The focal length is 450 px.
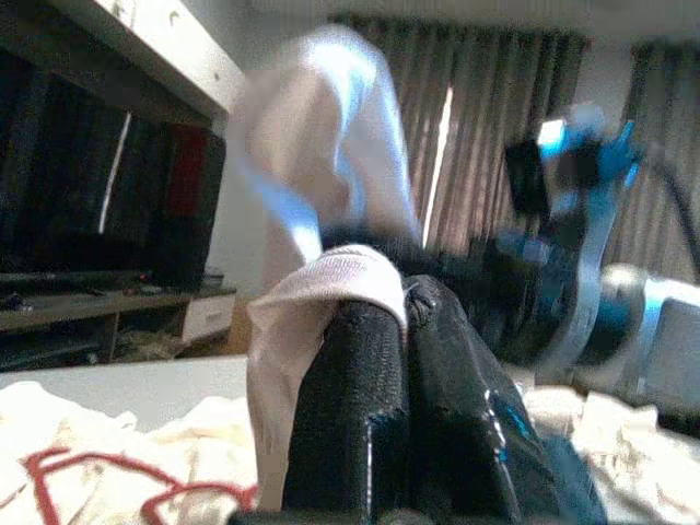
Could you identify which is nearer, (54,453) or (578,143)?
(578,143)

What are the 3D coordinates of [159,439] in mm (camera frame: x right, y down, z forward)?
(-198, 179, 445)

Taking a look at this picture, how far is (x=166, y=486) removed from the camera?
369 millimetres

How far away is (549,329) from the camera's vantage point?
7.59 inches

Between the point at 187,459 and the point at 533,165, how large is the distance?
390 mm

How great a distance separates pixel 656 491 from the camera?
54.4cm

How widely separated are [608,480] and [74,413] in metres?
0.683

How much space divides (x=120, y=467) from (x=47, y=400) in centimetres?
19.5

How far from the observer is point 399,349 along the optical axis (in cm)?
6.7

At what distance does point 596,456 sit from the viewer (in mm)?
648

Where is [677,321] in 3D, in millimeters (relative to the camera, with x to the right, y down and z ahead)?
(148, 27, 201)

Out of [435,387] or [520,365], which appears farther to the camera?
[520,365]

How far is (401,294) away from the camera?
0.263 feet

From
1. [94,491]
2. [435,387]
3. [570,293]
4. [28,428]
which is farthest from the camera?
[28,428]

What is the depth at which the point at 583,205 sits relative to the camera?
0.198 metres

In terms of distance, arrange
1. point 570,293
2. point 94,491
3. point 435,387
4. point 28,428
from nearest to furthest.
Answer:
point 435,387
point 570,293
point 94,491
point 28,428

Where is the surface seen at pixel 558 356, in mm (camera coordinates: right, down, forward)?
(91, 42, 197)

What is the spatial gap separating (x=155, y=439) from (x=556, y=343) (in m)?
0.409

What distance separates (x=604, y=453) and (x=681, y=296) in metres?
0.565

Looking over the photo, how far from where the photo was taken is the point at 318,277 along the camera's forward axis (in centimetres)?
8.3

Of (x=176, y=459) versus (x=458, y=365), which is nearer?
(x=458, y=365)

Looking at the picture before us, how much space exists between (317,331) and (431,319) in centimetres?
2.1

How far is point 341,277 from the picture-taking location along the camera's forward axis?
8.0 centimetres
